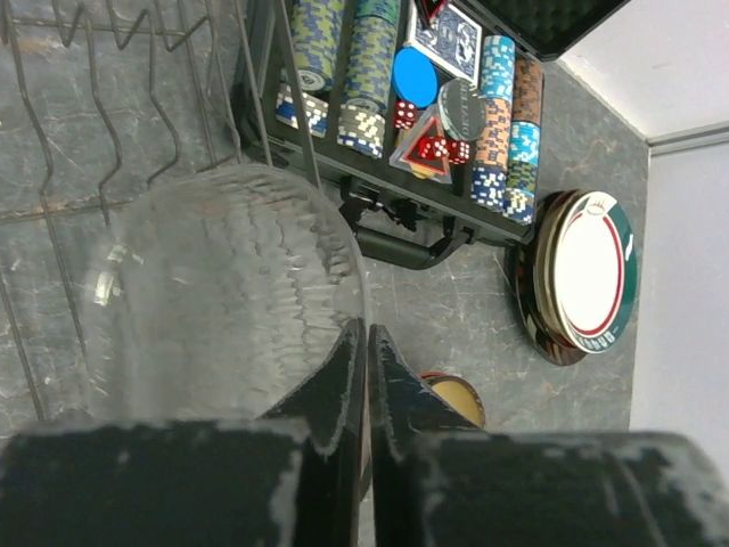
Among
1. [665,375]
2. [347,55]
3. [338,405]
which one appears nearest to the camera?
[338,405]

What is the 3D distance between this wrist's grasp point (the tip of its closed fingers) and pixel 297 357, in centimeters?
6.0

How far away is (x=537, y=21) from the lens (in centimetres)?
52.1

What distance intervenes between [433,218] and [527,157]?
133 millimetres

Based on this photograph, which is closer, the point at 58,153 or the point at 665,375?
the point at 58,153

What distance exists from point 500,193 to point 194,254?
33.0 centimetres

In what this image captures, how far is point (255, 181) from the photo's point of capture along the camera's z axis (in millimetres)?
211

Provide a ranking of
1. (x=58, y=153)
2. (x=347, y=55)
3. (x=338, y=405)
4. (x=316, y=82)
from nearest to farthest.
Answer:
(x=338, y=405), (x=58, y=153), (x=316, y=82), (x=347, y=55)

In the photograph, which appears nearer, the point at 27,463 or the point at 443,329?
the point at 27,463

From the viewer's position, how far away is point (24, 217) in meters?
0.298

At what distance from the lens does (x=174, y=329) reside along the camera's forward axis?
214 millimetres

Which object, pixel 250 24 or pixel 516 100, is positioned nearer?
pixel 250 24

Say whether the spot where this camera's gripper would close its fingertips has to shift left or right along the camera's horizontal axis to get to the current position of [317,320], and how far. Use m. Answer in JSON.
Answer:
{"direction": "left", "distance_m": 0.020}

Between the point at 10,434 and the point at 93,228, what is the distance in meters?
0.132

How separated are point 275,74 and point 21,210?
0.180 m

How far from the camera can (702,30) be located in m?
0.597

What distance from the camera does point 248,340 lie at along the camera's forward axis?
20.7cm

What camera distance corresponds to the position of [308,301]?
0.659 feet

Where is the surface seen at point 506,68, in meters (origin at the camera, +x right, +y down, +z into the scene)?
(0.140, -0.201, 0.480)

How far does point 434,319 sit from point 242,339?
0.328m

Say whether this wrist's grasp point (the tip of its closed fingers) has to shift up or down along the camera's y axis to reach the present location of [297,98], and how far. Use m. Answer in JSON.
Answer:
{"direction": "up", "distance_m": 0.138}

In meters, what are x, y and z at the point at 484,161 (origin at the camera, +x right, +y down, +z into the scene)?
(0.114, -0.106, 0.464)

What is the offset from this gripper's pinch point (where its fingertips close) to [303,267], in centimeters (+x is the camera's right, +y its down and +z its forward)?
(-2.6, -2.2, 5.3)

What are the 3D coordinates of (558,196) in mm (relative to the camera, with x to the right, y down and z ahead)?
(237, -94, 594)

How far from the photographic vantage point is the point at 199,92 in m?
0.364

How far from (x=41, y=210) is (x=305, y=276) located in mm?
205

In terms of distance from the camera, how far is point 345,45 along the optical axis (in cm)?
37.6
